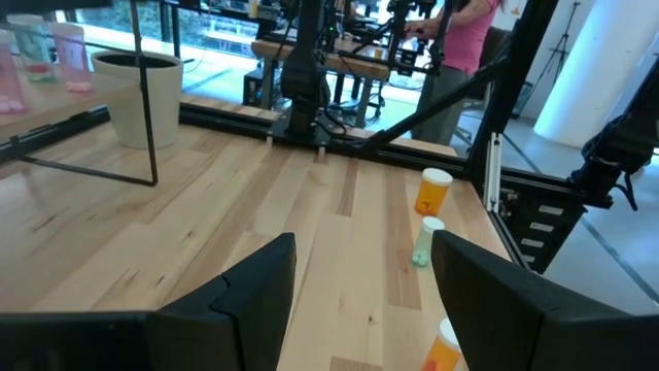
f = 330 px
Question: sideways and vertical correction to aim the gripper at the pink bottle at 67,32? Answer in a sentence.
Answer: Along its own axes, the gripper should go toward the pink bottle at 67,32 by 26.6 centimeters to the left and 8.8 centimeters up.

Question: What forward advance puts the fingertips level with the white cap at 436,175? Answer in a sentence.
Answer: The remaining forward travel before the fingers are even with the white cap at 436,175 is 39.4 centimeters.

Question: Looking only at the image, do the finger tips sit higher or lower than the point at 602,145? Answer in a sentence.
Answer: The finger tips are lower in the image.

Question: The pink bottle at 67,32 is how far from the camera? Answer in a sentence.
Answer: The photo places the pink bottle at 67,32 at a depth of 31.7 centimeters.

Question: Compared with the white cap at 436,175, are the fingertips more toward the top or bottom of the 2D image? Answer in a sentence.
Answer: The fingertips are nearer the bottom of the 2D image than the white cap at 436,175.

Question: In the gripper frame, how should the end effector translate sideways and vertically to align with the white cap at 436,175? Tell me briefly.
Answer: Move 14.7 centimeters to the right and 10.1 centimeters down.

